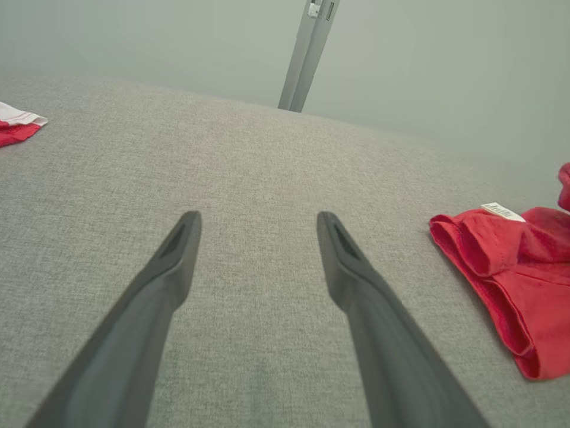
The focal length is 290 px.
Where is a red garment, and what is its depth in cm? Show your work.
Position in the image: (536, 265)
Opposite edges: (521, 221), (559, 375)
Size in the image = √((559 - 521)² + (375 - 221)²) = 159 px
Physical size ≈ 10.5 cm
Distance from the camera = focal length × physical size / size in the image = 290 × 10.5 / 159 = 19.2 cm
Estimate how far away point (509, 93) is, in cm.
70.4
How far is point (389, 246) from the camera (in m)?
0.225
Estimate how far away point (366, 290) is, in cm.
7.6
